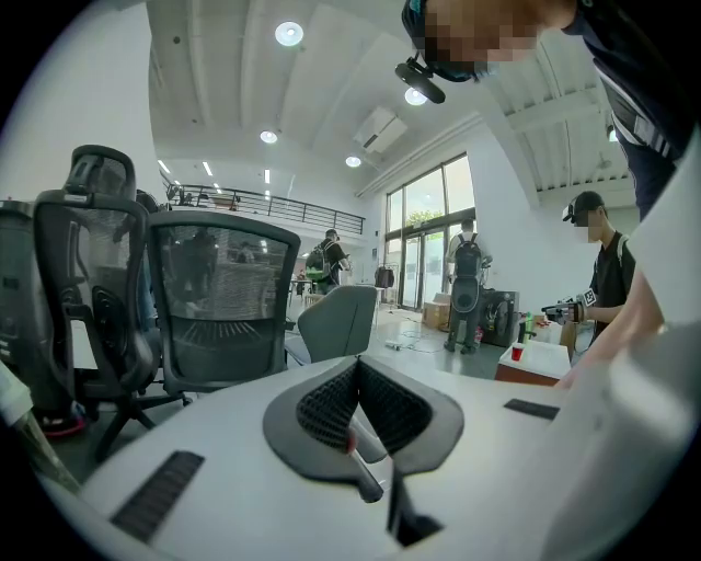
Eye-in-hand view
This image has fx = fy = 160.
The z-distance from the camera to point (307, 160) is 4.73 m.
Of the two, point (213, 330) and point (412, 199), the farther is point (412, 199).
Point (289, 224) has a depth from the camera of 4.86 m.
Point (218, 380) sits 0.42 m from the camera.
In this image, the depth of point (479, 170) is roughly 2.76 m.
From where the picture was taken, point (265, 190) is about 4.54 m away.
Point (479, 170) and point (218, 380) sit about 4.85 m from each other.
